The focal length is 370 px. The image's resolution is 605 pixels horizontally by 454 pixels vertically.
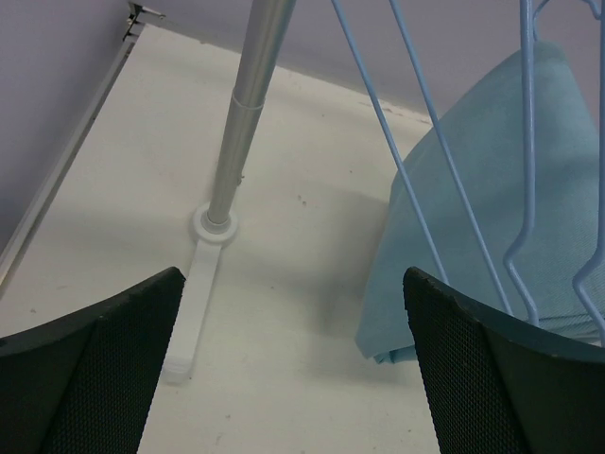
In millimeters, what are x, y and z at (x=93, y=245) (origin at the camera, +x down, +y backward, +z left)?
(18, -435, 256)

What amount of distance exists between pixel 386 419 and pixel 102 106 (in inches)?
22.04

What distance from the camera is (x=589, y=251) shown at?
0.232 m

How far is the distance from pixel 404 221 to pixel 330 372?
0.210 m

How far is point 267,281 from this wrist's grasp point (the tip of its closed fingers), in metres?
0.330

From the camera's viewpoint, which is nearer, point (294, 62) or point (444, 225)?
point (444, 225)

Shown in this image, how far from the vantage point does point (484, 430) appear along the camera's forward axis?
0.081 meters

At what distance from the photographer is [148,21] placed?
0.594 metres

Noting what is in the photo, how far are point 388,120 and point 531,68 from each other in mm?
351

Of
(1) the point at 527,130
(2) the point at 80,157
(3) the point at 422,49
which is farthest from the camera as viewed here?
(3) the point at 422,49

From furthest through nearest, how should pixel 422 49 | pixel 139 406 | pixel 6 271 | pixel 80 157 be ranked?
pixel 422 49 → pixel 80 157 → pixel 6 271 → pixel 139 406

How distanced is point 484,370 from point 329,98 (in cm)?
59.5

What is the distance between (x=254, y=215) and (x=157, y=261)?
0.450 ft

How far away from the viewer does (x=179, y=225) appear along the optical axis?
470 mm

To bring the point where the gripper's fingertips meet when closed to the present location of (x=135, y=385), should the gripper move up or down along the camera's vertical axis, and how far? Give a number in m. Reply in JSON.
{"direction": "down", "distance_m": 0.022}

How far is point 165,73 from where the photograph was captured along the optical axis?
55.6cm

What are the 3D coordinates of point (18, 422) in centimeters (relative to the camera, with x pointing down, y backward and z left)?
(3.4, -6.4, 5.1)

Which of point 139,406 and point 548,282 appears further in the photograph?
point 548,282

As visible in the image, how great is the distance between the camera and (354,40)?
23.42 inches

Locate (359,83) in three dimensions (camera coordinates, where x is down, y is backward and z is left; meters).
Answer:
(-0.260, -0.653, -0.091)

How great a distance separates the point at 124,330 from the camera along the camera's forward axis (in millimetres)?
100

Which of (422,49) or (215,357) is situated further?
(422,49)

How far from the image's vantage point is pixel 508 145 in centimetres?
30.5

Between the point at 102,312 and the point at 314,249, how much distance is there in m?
0.416

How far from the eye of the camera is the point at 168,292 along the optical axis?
13.2 cm

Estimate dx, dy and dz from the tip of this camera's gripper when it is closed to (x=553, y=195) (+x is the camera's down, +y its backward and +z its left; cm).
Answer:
(-4.9, -10.9, -18.1)

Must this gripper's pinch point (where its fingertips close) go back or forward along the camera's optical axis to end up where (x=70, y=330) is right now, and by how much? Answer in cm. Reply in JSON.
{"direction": "back", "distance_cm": 6.7}
